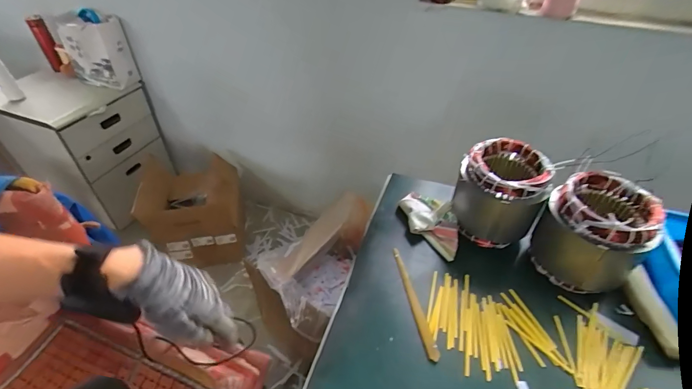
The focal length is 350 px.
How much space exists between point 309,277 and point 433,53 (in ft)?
2.841

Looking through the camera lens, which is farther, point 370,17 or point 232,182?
point 232,182

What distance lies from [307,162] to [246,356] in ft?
3.145

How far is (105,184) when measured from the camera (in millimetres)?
1429

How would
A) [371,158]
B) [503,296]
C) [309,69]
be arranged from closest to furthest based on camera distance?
[503,296] < [309,69] < [371,158]

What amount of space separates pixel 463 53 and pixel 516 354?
92.1cm

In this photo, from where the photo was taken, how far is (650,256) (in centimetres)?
58.7

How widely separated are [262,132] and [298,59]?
0.388 m

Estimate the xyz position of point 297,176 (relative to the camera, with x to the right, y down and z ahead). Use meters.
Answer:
(-0.220, -0.081, 1.596)

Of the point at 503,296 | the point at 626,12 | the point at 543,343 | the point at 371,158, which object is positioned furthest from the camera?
the point at 371,158

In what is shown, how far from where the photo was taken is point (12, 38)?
56.42 inches

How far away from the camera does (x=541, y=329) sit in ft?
1.847

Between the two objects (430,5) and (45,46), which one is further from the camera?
(45,46)

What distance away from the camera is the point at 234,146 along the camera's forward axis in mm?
1587

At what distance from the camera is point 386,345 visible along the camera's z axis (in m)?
0.540

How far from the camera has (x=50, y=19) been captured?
4.353 ft

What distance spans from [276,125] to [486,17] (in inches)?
35.48

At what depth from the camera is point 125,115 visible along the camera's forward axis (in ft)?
4.653

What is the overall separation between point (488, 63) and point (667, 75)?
44.1 cm

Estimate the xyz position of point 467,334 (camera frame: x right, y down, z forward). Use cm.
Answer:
(19.0, 21.8, 55.3)

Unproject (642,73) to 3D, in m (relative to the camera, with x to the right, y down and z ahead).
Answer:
(0.785, -0.321, 0.934)

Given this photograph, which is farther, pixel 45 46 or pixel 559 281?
pixel 45 46

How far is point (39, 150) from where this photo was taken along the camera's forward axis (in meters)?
1.325
